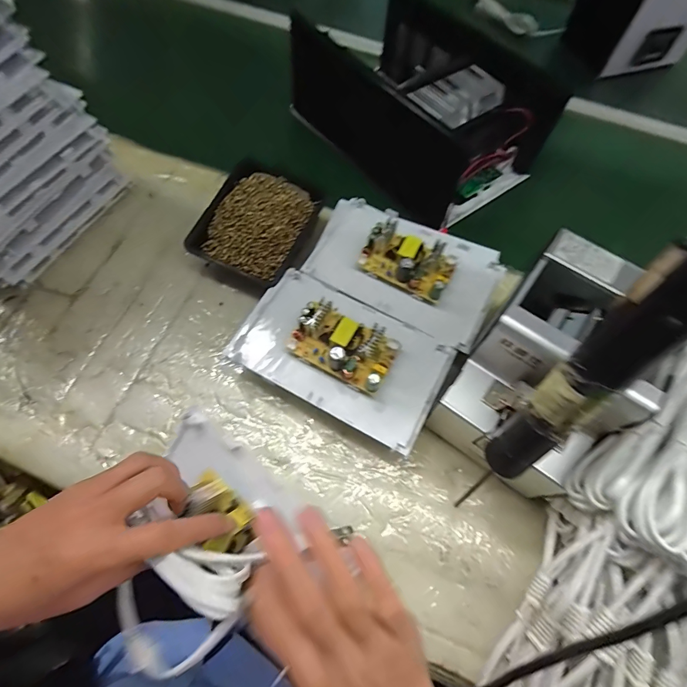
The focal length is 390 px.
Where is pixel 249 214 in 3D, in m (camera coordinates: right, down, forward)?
(-0.105, -0.144, 0.432)

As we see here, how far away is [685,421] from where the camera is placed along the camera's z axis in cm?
28.0

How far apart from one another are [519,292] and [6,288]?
21.30 inches

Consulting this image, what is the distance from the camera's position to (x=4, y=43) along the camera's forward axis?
320 millimetres

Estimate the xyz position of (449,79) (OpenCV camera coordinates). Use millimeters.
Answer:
(148, -369, 541)

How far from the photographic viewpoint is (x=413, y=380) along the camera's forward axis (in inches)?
14.74

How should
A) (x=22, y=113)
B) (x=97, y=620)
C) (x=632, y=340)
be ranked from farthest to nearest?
(x=97, y=620), (x=22, y=113), (x=632, y=340)

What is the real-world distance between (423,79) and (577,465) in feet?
1.678

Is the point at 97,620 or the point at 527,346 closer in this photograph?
the point at 527,346

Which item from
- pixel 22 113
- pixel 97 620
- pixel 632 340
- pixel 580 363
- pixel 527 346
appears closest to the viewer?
pixel 632 340

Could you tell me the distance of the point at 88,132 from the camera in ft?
1.334

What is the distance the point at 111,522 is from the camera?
9.38 inches

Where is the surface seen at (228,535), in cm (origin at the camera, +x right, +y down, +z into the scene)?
(-8.3, 13.9, 27.9)

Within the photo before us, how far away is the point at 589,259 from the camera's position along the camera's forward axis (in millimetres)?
324

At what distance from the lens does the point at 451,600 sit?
33.5cm

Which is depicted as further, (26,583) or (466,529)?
(466,529)

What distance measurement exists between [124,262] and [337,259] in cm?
26.5

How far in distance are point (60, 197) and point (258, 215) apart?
22.8 cm

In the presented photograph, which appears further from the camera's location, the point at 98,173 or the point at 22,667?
the point at 98,173

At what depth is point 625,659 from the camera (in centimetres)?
27.5

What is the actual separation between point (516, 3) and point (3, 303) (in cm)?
115.9

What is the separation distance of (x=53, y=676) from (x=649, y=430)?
577 mm

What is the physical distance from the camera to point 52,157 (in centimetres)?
39.5
